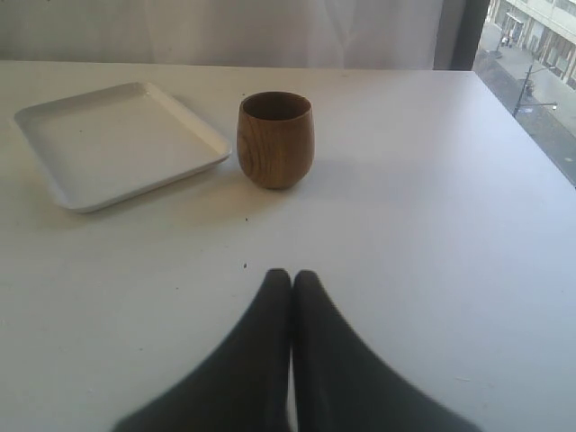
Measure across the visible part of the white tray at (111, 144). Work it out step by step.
Actual size ≈ 18.4 cm
Opposite edges: (42, 165), (191, 112)
Size in the image = √((191 − 42)² + (165 − 112)²) = 158 px
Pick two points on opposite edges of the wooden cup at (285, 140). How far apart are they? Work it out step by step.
Actual size ≈ 7.7 cm
Opposite edges: (237, 140), (313, 140)
Size in the image = 313 − 237 = 76 px
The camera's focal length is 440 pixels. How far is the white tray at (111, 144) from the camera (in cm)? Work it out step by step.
Depth = focal length × actual size ÷ size in the image = 440 × 18.4 ÷ 158 = 51.2 cm
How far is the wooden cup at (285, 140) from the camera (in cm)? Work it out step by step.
Depth = focal length × actual size ÷ size in the image = 440 × 7.7 ÷ 76 = 44.6 cm
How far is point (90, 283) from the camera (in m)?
0.354
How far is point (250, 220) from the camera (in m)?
0.422
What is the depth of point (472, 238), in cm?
40.9
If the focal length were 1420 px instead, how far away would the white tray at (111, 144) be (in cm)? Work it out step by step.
Depth = focal length × actual size ÷ size in the image = 1420 × 18.4 ÷ 158 = 165.4 cm
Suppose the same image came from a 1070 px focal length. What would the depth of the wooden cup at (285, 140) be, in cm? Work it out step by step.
Depth = focal length × actual size ÷ size in the image = 1070 × 7.7 ÷ 76 = 108.4 cm
